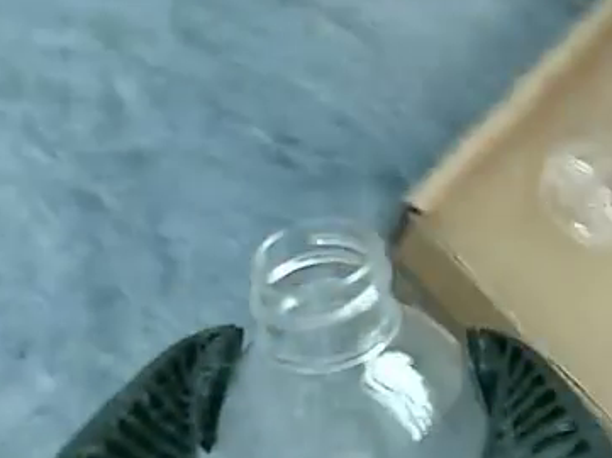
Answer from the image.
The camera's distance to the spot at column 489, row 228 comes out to 24 centimetres.
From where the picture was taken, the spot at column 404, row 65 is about 25 centimetres away.
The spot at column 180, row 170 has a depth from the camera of 24 centimetres.
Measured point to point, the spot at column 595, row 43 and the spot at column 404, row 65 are 6 centimetres apart.
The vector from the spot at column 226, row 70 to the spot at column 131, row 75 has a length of 3 centimetres.
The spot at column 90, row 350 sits 22 centimetres from the camera.
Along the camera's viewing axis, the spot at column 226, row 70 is 25 centimetres out.
